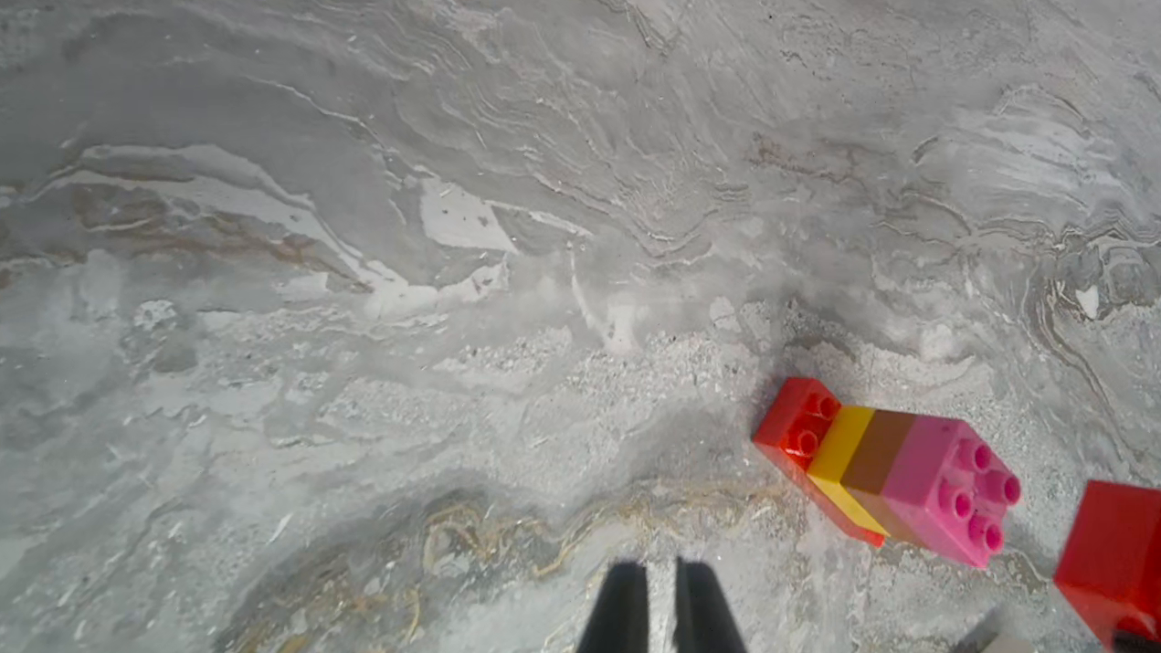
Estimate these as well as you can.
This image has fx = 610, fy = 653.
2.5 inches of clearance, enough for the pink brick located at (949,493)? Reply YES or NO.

YES.

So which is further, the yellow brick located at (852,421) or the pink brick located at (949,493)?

The yellow brick is farther.

